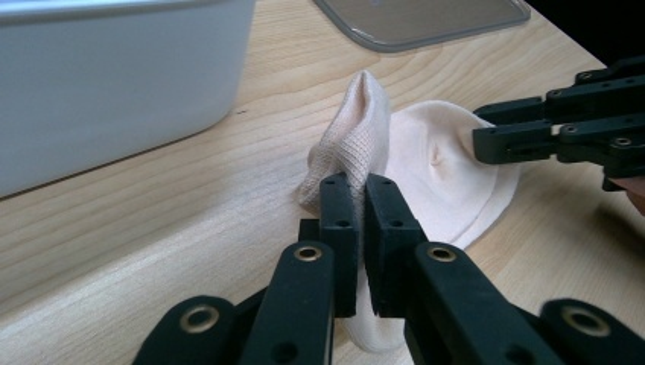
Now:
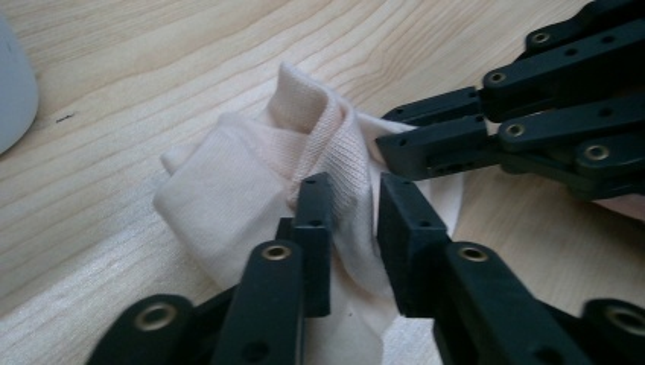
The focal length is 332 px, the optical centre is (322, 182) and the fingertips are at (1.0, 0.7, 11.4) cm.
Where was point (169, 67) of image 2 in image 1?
[301, 92]
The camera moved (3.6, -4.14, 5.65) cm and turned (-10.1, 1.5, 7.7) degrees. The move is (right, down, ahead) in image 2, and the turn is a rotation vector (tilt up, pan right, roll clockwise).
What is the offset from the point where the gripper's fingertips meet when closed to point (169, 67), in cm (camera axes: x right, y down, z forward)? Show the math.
Match in image 1: (301, 92)
Lens distortion: small
Corrected for the turn = (301, 92) rotated by (10.1, -1.5, -7.7) degrees = (274, 30)
Shift in x = 274 - 169 = 105 px
Pixels from centre = 274 - 322 = -48 px
Depth = (focal length * move right - pixels from centre * move ahead) / shift = (332 * 3.6 - (-48) * 5.65) / 105 = (1195.2 - (-271.2)) / 105 = 1466.4 / 105 = 14.0 cm
Right of the camera = (x - centre x) * depth / focal length = (169 - 322) * 14.0 / 332 = -6.5 cm
Down from the camera = (y - centre y) * depth / focal length = (67 - 182) * 14.0 / 332 = -4.8 cm
From the fingertips = (right, down, depth) - fingertips = (-6.5, -4.8, 14.0) - (1.0, 0.7, 11.4) = (-7.5, -5.5, 2.6) cm
Between the fingers? no
